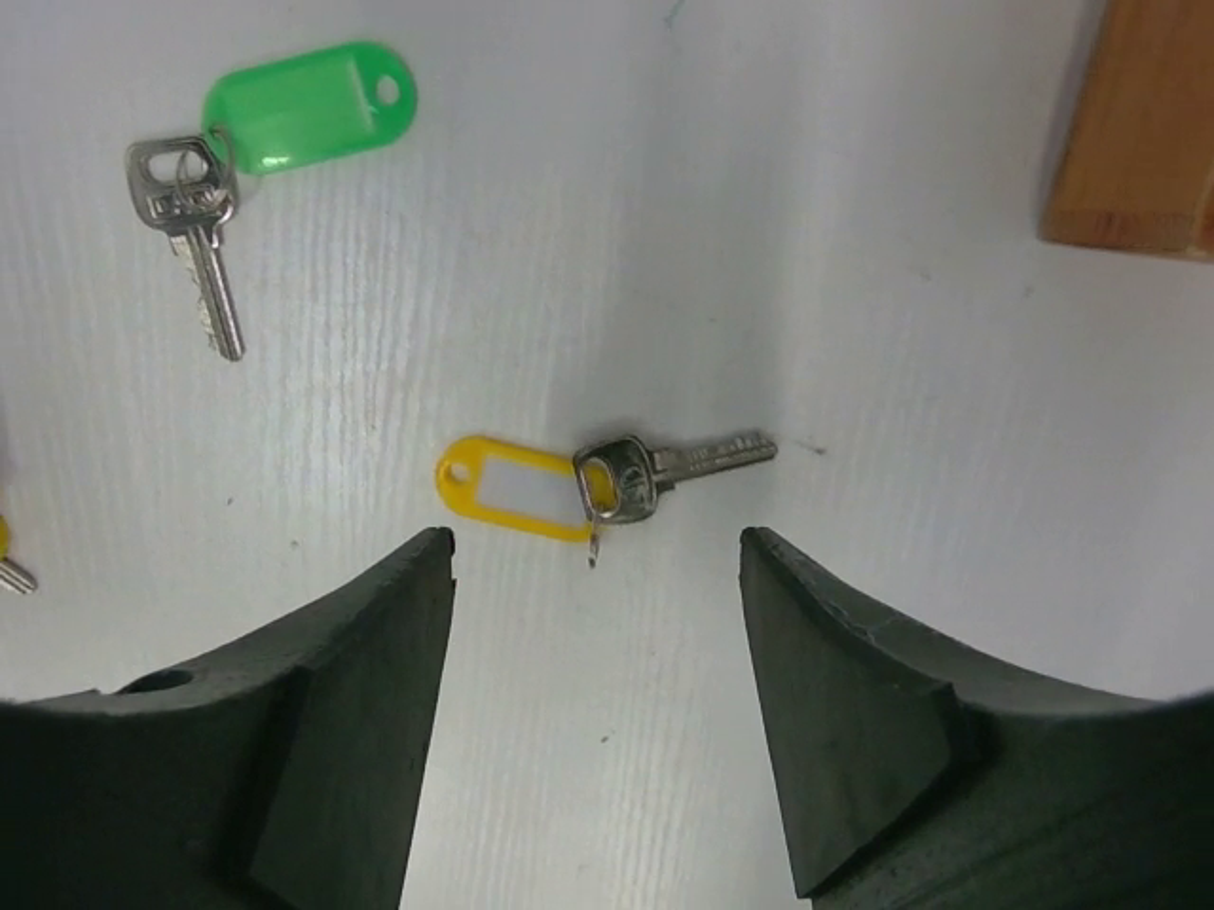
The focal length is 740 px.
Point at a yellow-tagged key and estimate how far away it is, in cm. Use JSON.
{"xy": [516, 488], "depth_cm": 19.7}
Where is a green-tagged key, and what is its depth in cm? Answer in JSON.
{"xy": [331, 103], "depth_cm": 16.4}
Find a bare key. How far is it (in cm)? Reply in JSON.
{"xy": [183, 207], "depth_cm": 17.3}
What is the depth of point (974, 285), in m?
0.178
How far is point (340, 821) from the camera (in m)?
0.085
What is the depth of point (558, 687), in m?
0.218
